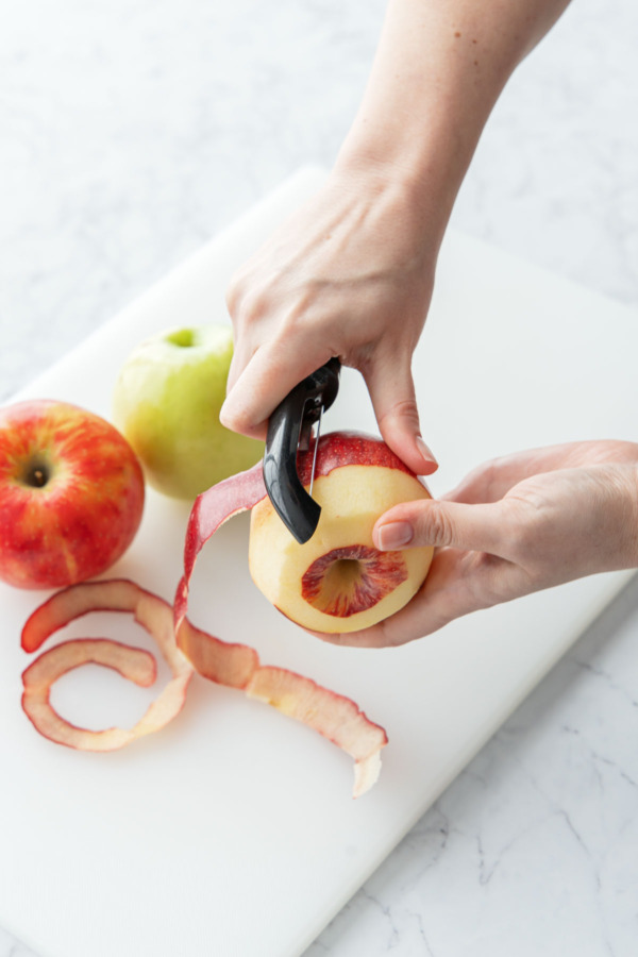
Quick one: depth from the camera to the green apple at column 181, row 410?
Roughly 0.674 m
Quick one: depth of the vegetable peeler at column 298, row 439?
Roughly 0.576 m
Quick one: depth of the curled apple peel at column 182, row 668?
Roughly 0.663 m
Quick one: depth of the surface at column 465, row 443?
Roughly 0.755 m
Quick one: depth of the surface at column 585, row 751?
Roughly 0.660 m
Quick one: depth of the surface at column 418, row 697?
Roughly 0.665 m
